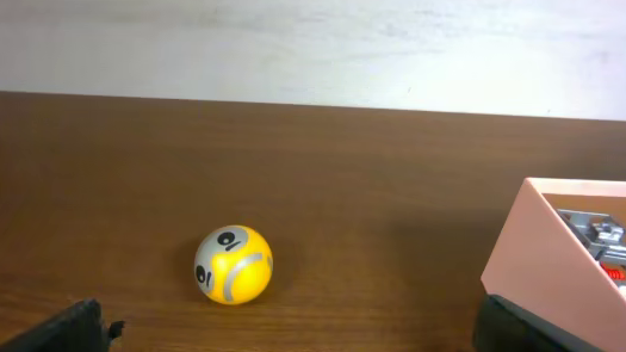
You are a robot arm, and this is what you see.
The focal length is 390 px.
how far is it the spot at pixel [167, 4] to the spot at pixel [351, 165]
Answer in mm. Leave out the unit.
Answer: 354
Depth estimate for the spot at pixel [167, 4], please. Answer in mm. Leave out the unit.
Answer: 548
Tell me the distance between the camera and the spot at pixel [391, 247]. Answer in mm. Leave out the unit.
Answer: 359
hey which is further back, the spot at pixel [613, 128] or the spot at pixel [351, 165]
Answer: spot at pixel [613, 128]
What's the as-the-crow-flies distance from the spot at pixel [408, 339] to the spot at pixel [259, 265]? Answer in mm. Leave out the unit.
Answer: 120
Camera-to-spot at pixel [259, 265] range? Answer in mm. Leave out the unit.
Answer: 281
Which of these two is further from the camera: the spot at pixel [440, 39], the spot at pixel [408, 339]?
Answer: spot at pixel [440, 39]
